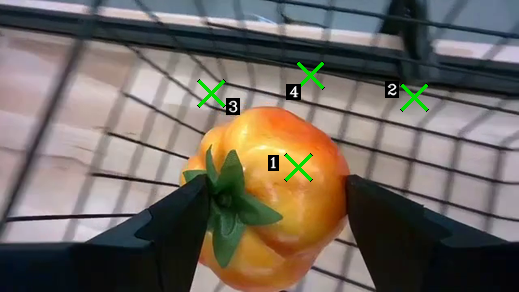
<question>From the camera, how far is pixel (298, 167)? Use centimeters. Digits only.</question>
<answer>9.6</answer>
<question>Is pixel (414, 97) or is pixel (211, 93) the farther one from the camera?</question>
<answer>pixel (211, 93)</answer>
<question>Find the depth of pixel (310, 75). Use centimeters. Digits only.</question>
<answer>22.8</answer>
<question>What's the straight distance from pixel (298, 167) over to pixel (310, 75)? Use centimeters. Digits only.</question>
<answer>15.2</answer>
